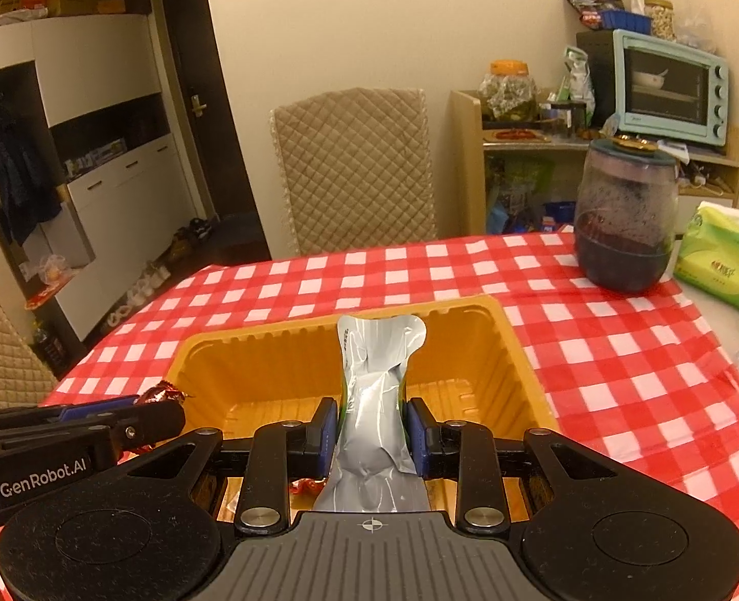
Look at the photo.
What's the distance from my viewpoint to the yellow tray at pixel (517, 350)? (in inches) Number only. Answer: 9.6
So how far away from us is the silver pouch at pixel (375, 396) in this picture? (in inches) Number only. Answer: 5.4
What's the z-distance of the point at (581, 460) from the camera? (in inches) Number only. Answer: 2.8
